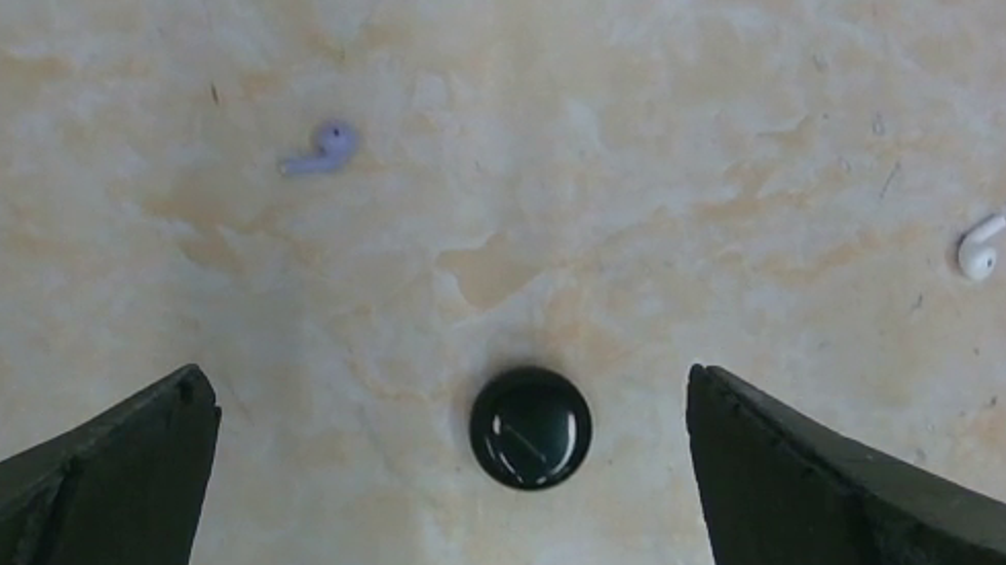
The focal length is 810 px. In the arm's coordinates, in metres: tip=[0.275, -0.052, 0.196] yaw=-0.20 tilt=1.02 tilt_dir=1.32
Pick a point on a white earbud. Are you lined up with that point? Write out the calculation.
White earbud: pixel (978, 257)
Going straight down, the gripper lands at: (423, 398)
Gap right in the image ≈ 0.239 m
Gap up in the image ≈ 0.059 m
Image right, in the arm's axes = (cos(yaw), sin(yaw)) = (cos(-0.20), sin(-0.20)) = (0.980, -0.199)
Image up, in the arm's axes = (-sin(yaw), cos(yaw)) = (0.199, 0.980)
Move = gap right × image right + gap up × image up = 0.239 × (0.980, -0.199) + 0.059 × (0.199, 0.980) = (0.246, 0.010) m
New position = tip + move = (0.275, -0.052) + (0.246, 0.010) = (0.521, -0.042) m
Length of the move = √(0.246² + 0.010²) = 0.246 m
Lined up (within 0.02 m)? 0.246 ≥ 0.02, so no
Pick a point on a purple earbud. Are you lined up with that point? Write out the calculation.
Purple earbud: pixel (335, 138)
Going straight down, the gripper lands at: (423, 398)
Gap right in the image ≈ -0.037 m
Gap up in the image ≈ 0.105 m
Image right, in the arm's axes = (cos(yaw), sin(yaw)) = (cos(-0.20), sin(-0.20)) = (0.980, -0.199)
Image up, in the arm's axes = (-sin(yaw), cos(yaw)) = (0.199, 0.980)
Move = gap right × image right + gap up × image up = -0.037 × (0.980, -0.199) + 0.105 × (0.199, 0.980) = (-0.015, 0.110) m
New position = tip + move = (0.275, -0.052) + (-0.015, 0.110) = (0.260, 0.058) m
Length of the move = √((-0.015)² + 0.110²) = 0.111 m
Lined up (within 0.02 m)? 0.111 ≥ 0.02, so no
